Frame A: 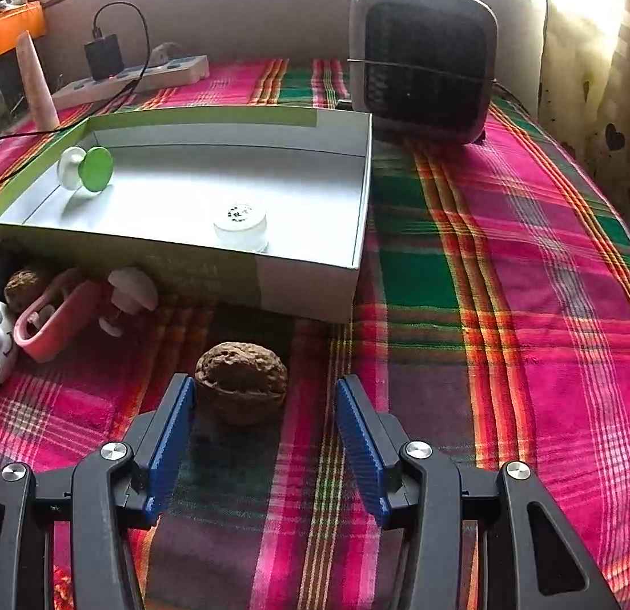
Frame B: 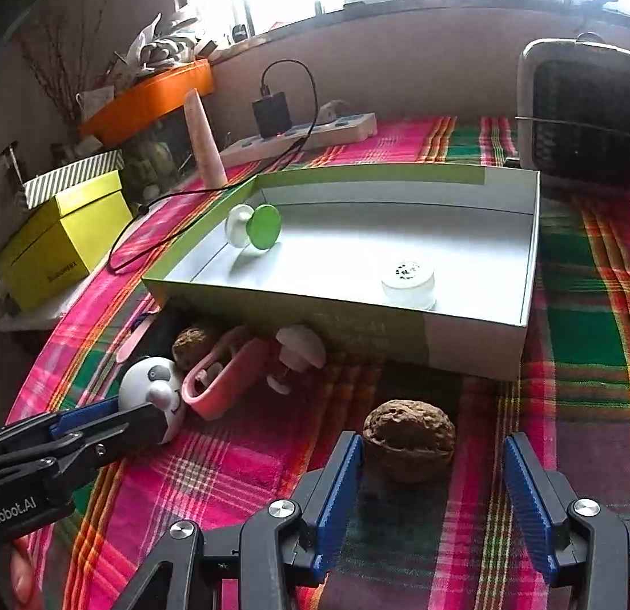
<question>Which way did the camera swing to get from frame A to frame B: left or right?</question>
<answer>left</answer>
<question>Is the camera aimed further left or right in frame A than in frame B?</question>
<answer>right</answer>
